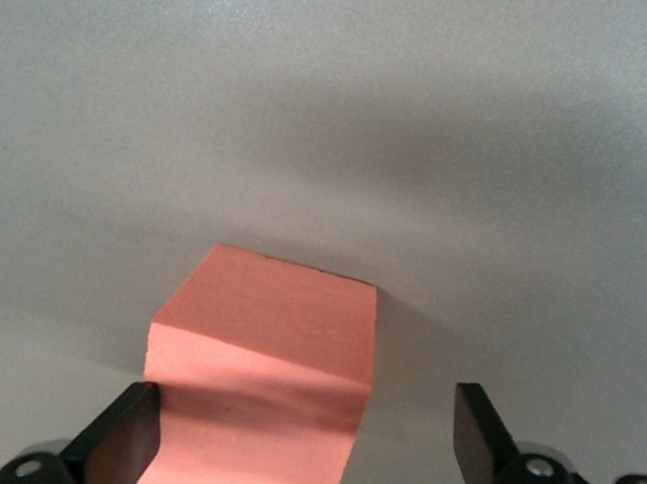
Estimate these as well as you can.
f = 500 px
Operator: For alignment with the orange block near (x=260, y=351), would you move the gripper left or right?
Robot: left
